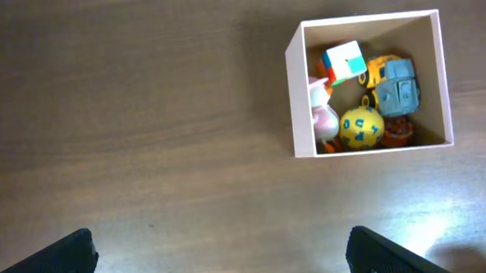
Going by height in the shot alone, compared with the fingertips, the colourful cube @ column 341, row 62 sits higher.
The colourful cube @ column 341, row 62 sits 39.9 cm from the gripper's fingertips.
